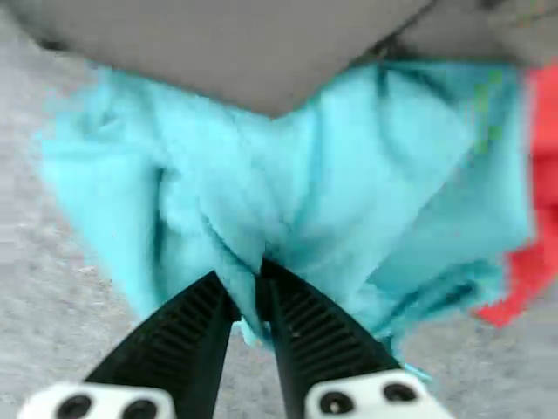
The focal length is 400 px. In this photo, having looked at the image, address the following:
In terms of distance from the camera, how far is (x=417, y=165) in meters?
0.116

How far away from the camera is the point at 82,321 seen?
0.201m

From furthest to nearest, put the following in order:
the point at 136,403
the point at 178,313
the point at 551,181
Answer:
1. the point at 551,181
2. the point at 178,313
3. the point at 136,403

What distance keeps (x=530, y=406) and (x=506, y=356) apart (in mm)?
46

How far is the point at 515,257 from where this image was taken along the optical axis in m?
0.182

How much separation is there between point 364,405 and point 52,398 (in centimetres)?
5.6

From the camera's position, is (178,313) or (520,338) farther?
(520,338)

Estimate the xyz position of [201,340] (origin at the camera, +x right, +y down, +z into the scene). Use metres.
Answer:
(-0.016, 0.032, 0.094)

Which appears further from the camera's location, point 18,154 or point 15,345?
point 15,345

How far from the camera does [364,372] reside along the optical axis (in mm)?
83

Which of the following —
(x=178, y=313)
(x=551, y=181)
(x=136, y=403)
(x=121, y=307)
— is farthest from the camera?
(x=121, y=307)

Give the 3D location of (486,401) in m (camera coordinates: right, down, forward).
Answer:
(0.126, 0.113, 0.228)

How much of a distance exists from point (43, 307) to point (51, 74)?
11.4cm

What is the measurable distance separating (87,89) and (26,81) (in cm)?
2.3

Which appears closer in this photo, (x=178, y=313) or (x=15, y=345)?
(x=178, y=313)

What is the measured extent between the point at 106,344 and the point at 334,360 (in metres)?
0.160

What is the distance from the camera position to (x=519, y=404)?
230 mm

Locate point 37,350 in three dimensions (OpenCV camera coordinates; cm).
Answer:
(-12.1, 7.6, 20.8)

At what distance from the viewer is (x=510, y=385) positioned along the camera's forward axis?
0.733 ft

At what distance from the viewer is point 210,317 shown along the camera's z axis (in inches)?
4.04

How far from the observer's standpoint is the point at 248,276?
0.398ft

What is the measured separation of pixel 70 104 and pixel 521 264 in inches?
8.14

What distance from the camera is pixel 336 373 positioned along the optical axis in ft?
0.275
